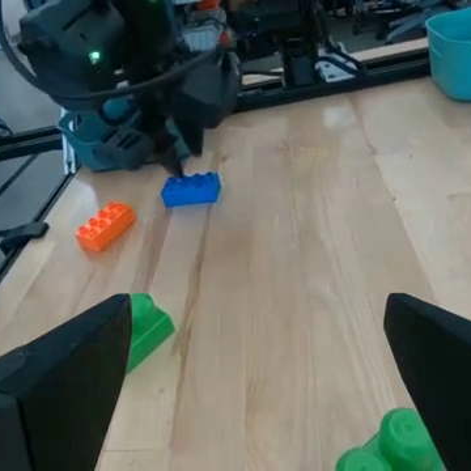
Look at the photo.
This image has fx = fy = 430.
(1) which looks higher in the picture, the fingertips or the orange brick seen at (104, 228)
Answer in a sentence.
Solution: In the picture, the orange brick seen at (104, 228) appears higher than the fingertips.
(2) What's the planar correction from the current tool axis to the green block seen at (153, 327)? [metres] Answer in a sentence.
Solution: The alignment correction needed for the green block seen at (153, 327) in the gripper's frame is 0.059 metres to the left and 0.119 metres down.
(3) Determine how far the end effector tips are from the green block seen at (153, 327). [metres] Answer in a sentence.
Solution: Right now, the green block seen at (153, 327) is 0.223 metres from the gripper tips.
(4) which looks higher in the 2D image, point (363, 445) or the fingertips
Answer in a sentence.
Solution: In the 2D image, the fingertips appear higher than point (363, 445).
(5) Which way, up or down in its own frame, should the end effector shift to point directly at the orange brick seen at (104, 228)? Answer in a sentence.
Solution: To aim directly at the orange brick seen at (104, 228), the end effector must shift, in its own frame, down.
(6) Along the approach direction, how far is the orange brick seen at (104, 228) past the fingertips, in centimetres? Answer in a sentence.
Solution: In the pointing direction, the distance still to close between the jaws and the orange brick seen at (104, 228) is 32.8 centimetres.
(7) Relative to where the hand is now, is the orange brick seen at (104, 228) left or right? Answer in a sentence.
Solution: To line up with the orange brick seen at (104, 228), the gripper must shift left.
